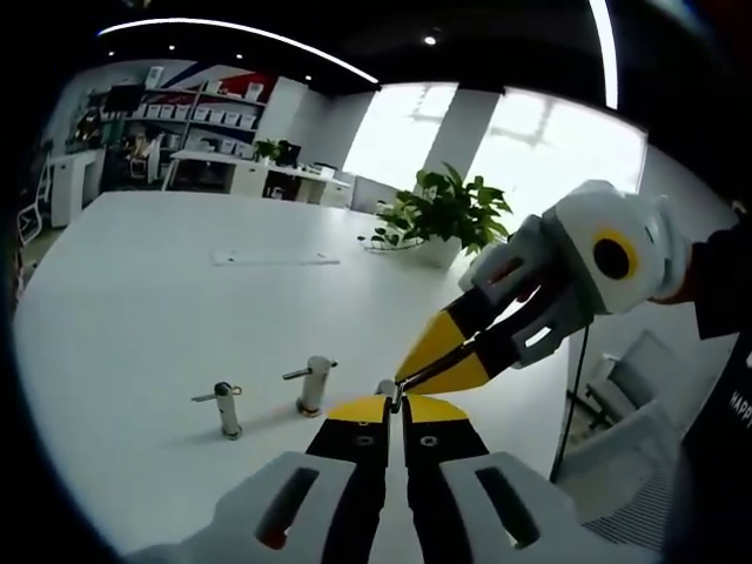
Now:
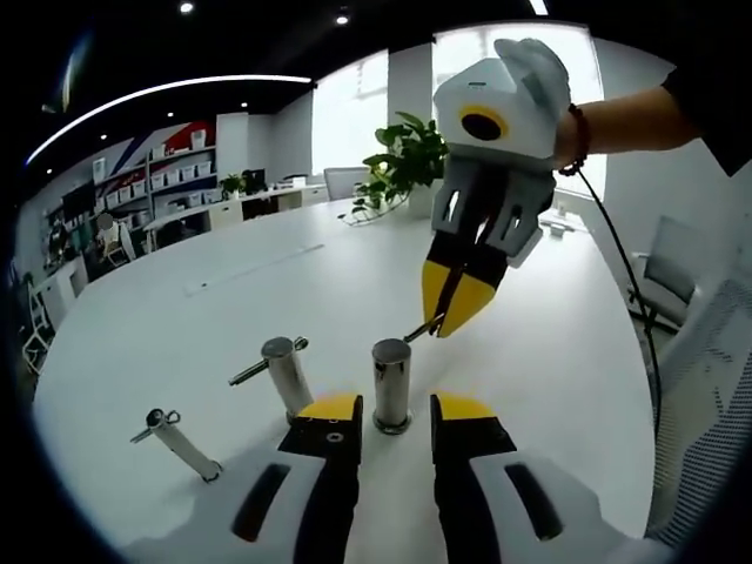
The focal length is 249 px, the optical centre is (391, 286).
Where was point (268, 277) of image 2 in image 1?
[289, 277]
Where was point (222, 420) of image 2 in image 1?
[242, 391]
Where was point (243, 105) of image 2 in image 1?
[307, 78]
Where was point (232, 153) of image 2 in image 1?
[277, 118]
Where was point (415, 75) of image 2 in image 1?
[473, 118]
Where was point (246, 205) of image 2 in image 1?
[271, 174]
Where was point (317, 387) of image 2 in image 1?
hidden
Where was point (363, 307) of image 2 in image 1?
[363, 337]
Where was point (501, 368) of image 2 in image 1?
hidden
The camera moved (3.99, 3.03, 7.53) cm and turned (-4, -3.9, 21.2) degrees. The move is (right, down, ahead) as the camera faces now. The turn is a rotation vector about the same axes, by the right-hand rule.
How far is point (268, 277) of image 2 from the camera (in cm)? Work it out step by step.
Match in image 1: (289, 277)
Lens distortion: too large to triangulate
Depth ≈ 35.9 cm
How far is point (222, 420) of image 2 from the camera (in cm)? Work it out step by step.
Match in image 1: (242, 391)
Lens distortion: too large to triangulate
Depth ≈ 13.3 cm
